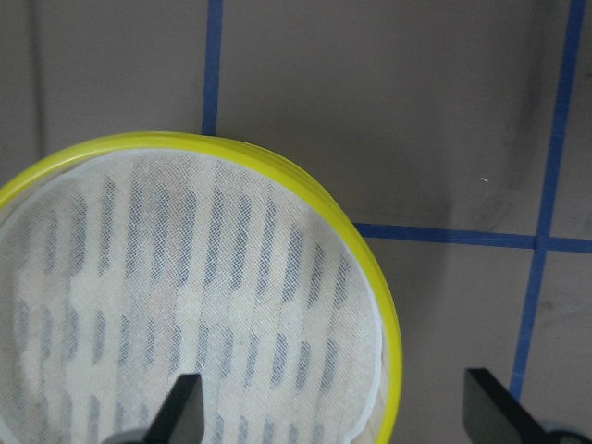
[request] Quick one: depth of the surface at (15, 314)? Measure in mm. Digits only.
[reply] 224
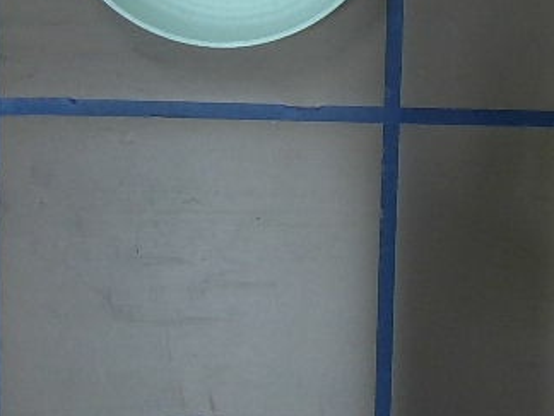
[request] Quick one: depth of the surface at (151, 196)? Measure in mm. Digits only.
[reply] 496
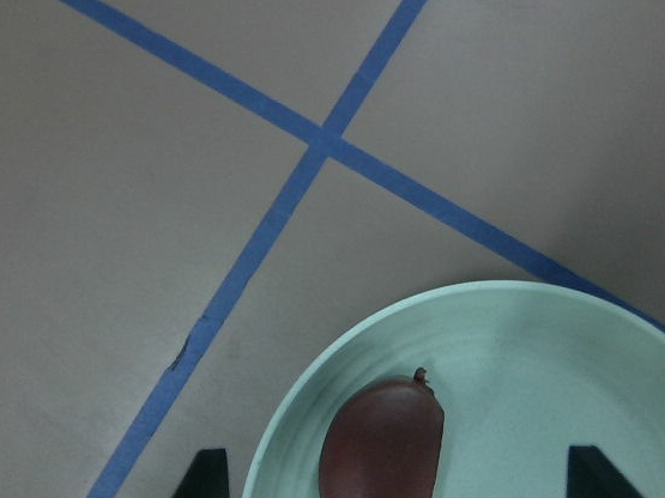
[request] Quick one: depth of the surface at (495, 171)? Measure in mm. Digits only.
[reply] 241
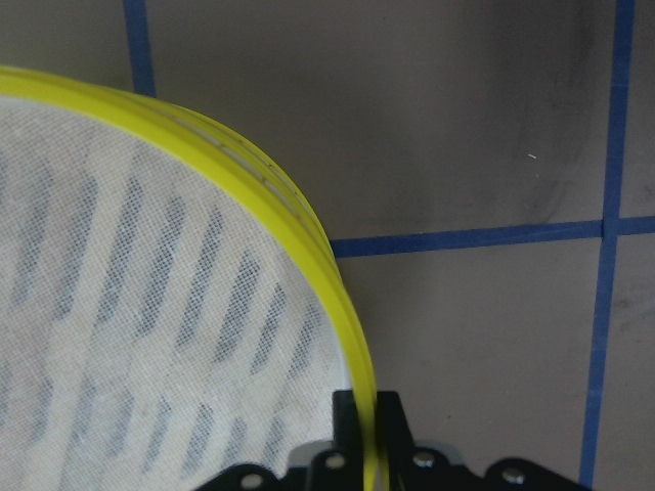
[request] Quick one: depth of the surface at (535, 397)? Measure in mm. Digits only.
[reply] 286
